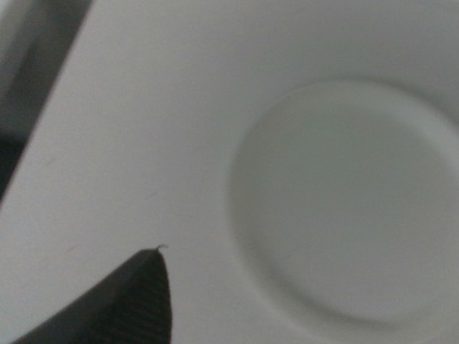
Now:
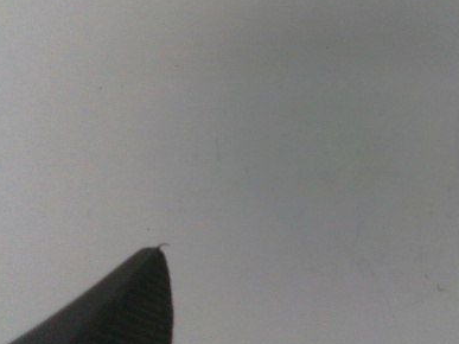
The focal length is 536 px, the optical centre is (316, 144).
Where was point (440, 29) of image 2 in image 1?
out of view
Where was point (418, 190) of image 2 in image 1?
out of view
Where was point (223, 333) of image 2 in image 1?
out of view
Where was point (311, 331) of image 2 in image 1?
out of view
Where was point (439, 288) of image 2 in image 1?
out of view
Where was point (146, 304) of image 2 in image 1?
on the gripper
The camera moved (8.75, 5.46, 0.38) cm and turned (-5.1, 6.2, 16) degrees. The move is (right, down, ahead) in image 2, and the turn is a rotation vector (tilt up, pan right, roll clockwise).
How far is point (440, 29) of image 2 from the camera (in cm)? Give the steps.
Match in image 1: out of view, so can't triangulate
Depth by eye ≈ 45.1 cm
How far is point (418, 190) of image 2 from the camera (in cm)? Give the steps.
Match in image 1: out of view, so can't triangulate
Depth by eye ≈ 38.5 cm
